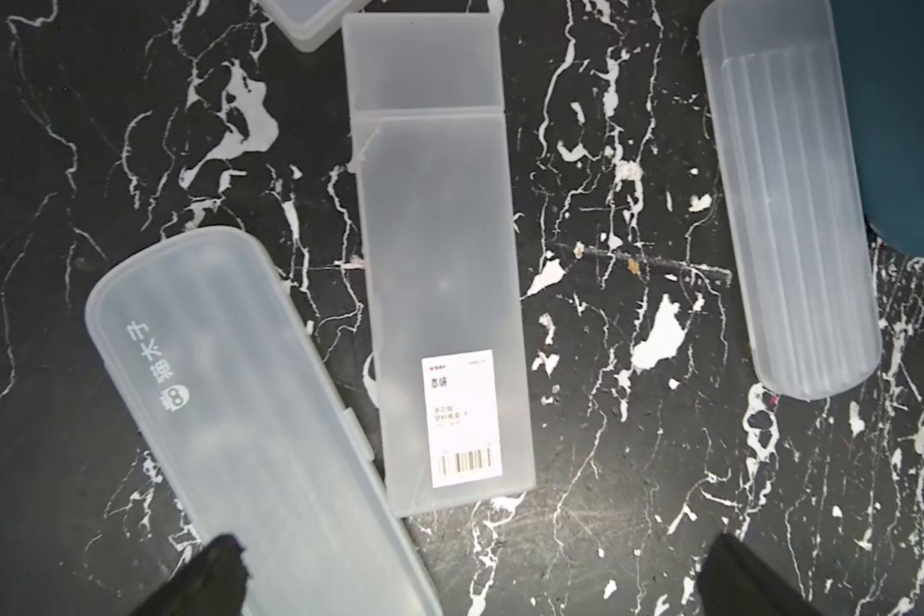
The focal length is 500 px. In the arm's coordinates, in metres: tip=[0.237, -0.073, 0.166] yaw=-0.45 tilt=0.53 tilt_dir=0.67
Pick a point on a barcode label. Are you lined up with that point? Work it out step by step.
Barcode label: at (461, 403)
Spot straight below the gripper: (404, 399)
Offset right in the image ≈ 0.025 m
Offset up in the image ≈ -0.002 m
Image right, in the arm's axes = (cos(yaw), sin(yaw)) = (cos(-0.45), sin(-0.45)) = (0.900, -0.435)
Image up, in the arm's axes = (-sin(yaw), cos(yaw)) = (0.435, 0.900)
Move = offset right · image right + offset up · image up = 0.025 · (0.900, -0.435) + (-0.002) · (0.435, 0.900) = (0.022, -0.013) m
New position = tip + move = (0.237, -0.073) + (0.022, -0.013) = (0.259, -0.086) m
Distance to move = √(0.022² + (-0.013)²) = 0.026 m
Lined up (within 0.02 m)? 0.026 ≥ 0.02, so no
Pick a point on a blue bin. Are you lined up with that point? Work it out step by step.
Blue bin: at (890, 104)
Spot straight below the gripper: (404, 399)
Offset right in the image ≈ 0.250 m
Offset up in the image ≈ 0.136 m
Image right, in the arm's axes = (cos(yaw), sin(yaw)) = (cos(-0.45), sin(-0.45)) = (0.900, -0.435)
Image up, in the arm's axes = (-sin(yaw), cos(yaw)) = (0.435, 0.900)
Move = offset right · image right + offset up · image up = 0.250 · (0.900, -0.435) + 0.136 · (0.435, 0.900) = (0.284, 0.014) m
New position = tip + move = (0.237, -0.073) + (0.284, 0.014) = (0.521, -0.059) m
Distance to move = √(0.284² + 0.014²) = 0.284 m
Lined up (within 0.02 m)? 0.284 ≥ 0.02, so no
